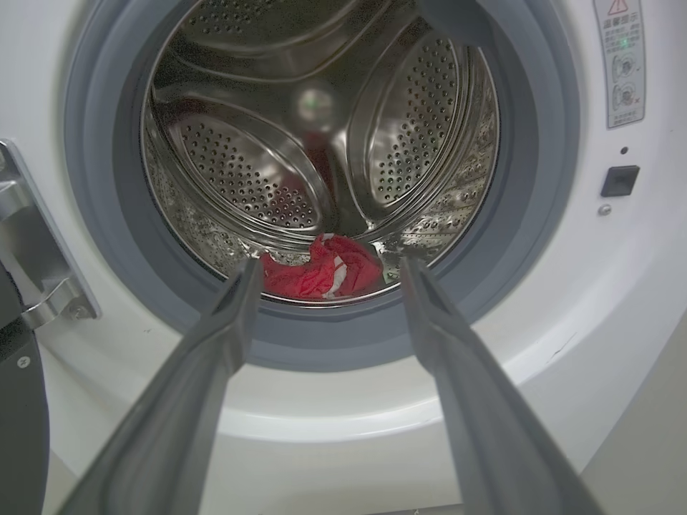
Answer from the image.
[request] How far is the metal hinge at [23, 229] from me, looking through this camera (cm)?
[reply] Relative to the camera, the metal hinge at [23, 229] sits at a depth of 22.7 cm.
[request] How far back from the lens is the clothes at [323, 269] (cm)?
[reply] Relative to the camera, the clothes at [323, 269] sits at a depth of 43.9 cm.
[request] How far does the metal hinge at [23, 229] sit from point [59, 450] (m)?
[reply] Measured point to point, point [59, 450] and the metal hinge at [23, 229] are 0.262 m apart.
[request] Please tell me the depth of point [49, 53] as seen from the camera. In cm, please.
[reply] The camera sees point [49, 53] at a depth of 18.1 cm.
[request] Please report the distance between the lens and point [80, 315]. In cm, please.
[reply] The camera sees point [80, 315] at a depth of 27.6 cm.
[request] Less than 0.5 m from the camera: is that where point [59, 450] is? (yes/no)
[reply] yes
